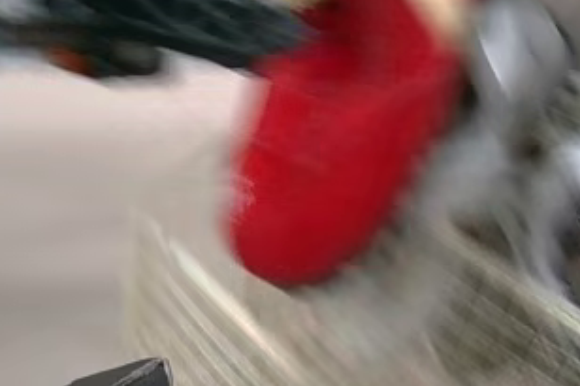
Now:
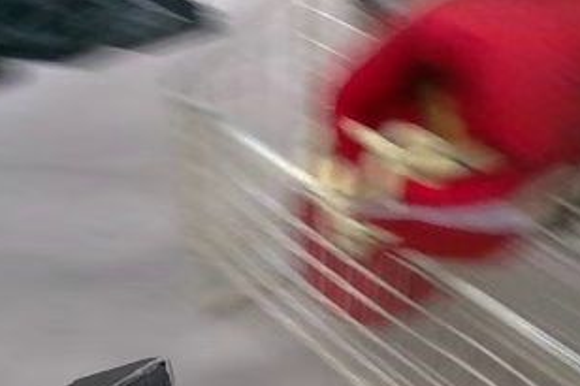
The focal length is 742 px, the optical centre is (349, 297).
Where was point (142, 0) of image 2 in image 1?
moved
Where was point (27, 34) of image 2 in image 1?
moved
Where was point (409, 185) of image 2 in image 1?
moved
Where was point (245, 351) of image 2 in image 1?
out of view
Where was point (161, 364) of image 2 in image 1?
on the gripper
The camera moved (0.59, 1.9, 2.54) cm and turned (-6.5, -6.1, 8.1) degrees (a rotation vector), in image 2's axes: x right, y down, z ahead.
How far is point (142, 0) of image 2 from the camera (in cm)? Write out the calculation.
Match in image 1: it moved, so can't triangulate
Estimated depth ≈ 23.6 cm
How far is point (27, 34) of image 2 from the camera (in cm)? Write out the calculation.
Match in image 1: it moved, so can't triangulate
Estimated depth ≈ 23.7 cm
